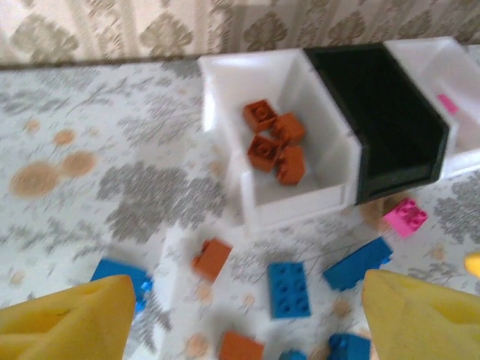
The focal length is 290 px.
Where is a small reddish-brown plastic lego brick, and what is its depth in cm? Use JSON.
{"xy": [207, 264], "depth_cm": 24.6}
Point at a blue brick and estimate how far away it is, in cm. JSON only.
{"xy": [287, 281], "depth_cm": 26.2}
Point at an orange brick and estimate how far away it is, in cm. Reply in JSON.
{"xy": [290, 174], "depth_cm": 31.0}
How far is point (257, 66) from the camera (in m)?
0.322
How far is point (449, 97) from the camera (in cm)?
41.4
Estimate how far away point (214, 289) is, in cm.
26.7
